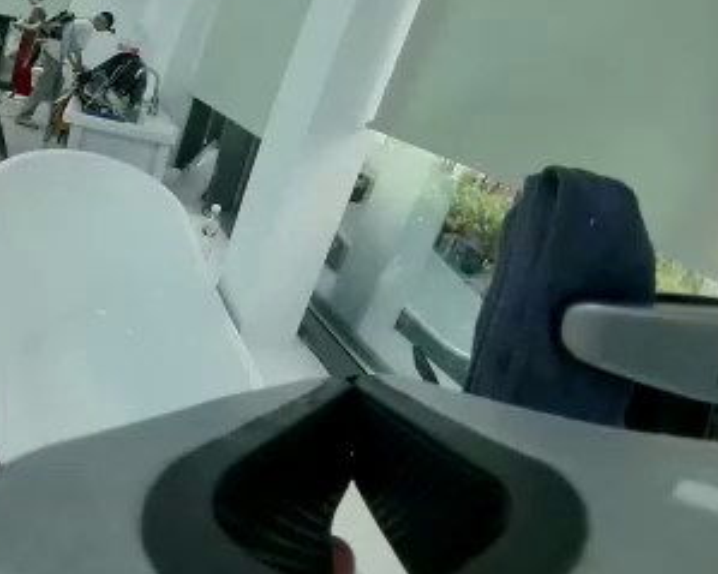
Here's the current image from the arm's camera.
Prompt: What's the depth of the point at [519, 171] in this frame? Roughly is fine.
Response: 0.6 meters

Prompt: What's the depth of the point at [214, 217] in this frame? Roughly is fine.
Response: 1.3 meters

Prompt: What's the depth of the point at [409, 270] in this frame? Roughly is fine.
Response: 1.3 meters

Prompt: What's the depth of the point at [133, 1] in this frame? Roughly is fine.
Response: 3.6 meters

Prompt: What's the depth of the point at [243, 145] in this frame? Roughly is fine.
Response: 1.6 meters

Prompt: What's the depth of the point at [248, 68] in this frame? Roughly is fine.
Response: 1.4 meters

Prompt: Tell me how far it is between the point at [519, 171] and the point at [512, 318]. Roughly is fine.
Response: 0.6 meters

